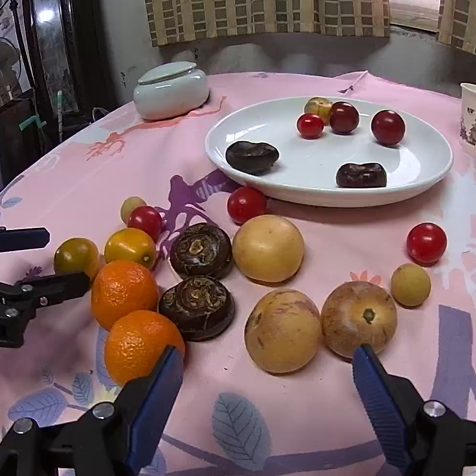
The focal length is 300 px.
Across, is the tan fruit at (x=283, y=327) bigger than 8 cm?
no
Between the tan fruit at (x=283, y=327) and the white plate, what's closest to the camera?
the tan fruit
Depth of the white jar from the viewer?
approx. 41.0 cm
